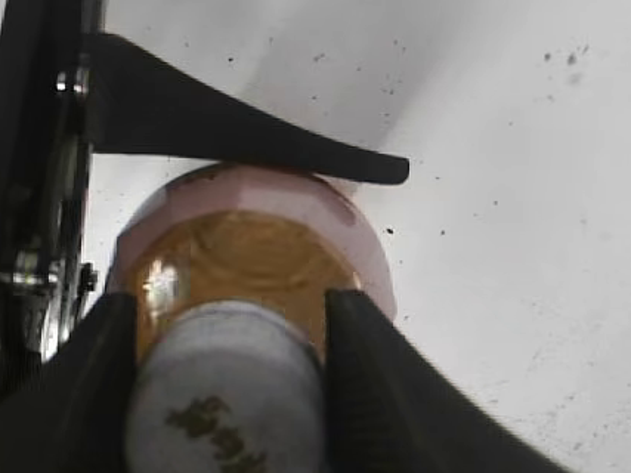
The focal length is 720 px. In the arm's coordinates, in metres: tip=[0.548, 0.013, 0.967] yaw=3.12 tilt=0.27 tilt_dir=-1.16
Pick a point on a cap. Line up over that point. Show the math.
Cap: pixel (225, 419)
Going straight down, the gripper lands at: (234, 350)
Gap right in the image ≈ 0.002 m
Gap up in the image ≈ 0.002 m
Image right, in the arm's axes = (cos(yaw), sin(yaw)) = (cos(3.12), sin(3.12)) = (-1.000, 0.022)
Image up, in the arm's axes = (-sin(yaw), cos(yaw)) = (-0.022, -1.000)
Move = gap right × image right + gap up × image up = 0.002 × (-1.000, 0.022) + 0.002 × (-0.022, -1.000) = (-0.002, -0.002) m
Goal = tip + move = (0.548, 0.013) + (-0.002, -0.002) = (0.546, 0.011) m
Length of the move = √((-0.002)² + (-0.002)²) = 0.003 m
Lined up already (within 0.02 m)? 0.003 < 0.02, so yes
